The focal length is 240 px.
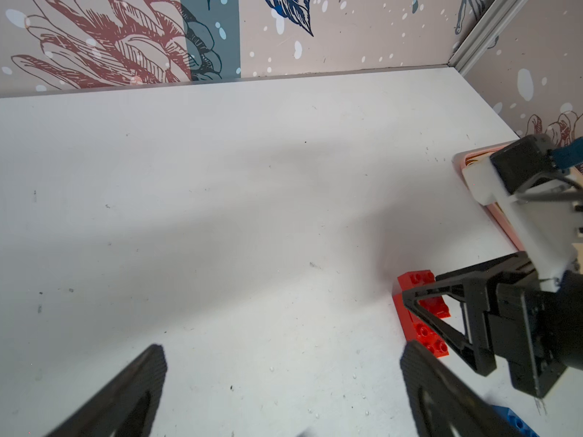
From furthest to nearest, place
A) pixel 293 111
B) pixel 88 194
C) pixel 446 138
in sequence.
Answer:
pixel 446 138, pixel 293 111, pixel 88 194

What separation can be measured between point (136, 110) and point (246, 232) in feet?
0.75

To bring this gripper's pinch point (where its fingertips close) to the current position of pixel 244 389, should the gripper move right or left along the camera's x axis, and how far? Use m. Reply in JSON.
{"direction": "left", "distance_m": 0.039}

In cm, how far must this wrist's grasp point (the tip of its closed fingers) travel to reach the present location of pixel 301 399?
17.4

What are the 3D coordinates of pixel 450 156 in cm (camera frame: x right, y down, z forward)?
(28.3, -10.4, 44.9)

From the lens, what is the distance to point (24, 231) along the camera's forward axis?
0.765ft

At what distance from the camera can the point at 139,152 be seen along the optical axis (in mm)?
302

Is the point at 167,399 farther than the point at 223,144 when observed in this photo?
No

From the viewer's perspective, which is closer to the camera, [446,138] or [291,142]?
[291,142]

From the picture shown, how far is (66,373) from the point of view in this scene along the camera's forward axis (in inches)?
7.74

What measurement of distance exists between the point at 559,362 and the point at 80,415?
0.24m

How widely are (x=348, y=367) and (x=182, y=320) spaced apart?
6.77 inches

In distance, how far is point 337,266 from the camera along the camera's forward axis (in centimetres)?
30.0

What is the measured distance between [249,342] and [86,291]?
0.530 ft

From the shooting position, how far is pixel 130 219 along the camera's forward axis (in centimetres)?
26.4

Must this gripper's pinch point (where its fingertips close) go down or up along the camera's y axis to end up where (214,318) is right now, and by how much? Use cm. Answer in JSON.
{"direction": "down", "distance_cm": 4.4}

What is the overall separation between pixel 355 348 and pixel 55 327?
11.08 inches

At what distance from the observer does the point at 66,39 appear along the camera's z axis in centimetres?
30.6

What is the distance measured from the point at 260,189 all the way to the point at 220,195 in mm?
52

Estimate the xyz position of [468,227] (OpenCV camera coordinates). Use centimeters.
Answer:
(26.4, 1.2, 38.1)

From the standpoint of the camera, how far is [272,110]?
39.4 centimetres

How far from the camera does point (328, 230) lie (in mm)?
319

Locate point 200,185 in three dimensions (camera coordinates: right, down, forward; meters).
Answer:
(-0.115, -0.039, 0.303)

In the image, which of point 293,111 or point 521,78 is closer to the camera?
point 293,111

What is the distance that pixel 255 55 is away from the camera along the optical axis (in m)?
0.43

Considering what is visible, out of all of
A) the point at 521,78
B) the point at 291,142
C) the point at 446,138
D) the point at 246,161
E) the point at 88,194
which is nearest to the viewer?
the point at 88,194

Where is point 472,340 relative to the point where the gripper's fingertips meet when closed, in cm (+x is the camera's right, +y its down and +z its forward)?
(13.8, 3.6, 9.4)
